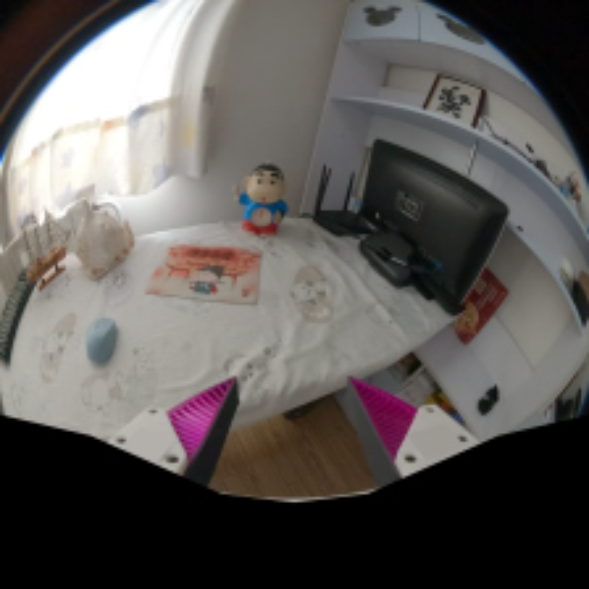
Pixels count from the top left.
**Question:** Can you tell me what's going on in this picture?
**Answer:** A two-fingered gripper with magenta inner pads faces a cloth-covered table in a bright room, with various items on the table and pale shelves to the right.

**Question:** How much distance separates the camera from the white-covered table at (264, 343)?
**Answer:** 41.3 cm.

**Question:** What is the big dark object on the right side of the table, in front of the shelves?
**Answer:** It is a black monitor seen from behind.

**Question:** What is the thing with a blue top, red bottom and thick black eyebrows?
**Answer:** A cartoon boy figurine

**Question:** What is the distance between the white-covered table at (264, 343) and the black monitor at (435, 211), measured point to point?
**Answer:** 56.5 cm.

